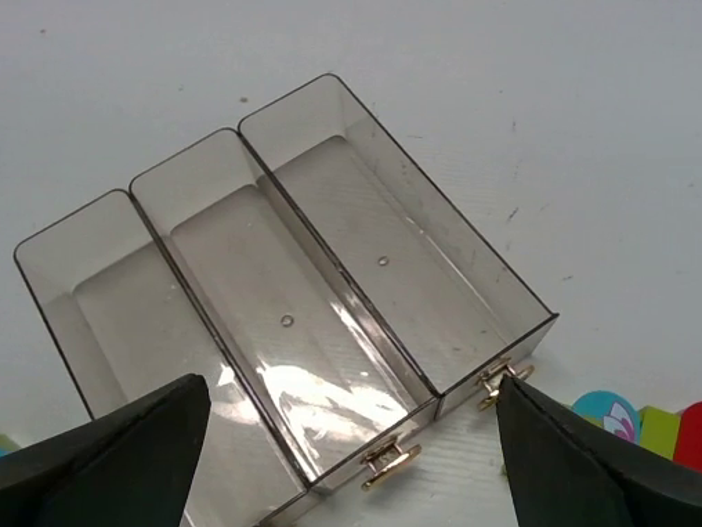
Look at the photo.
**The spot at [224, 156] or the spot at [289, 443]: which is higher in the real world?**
spot at [224, 156]

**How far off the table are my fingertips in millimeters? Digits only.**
194

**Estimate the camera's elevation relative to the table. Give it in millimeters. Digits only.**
339

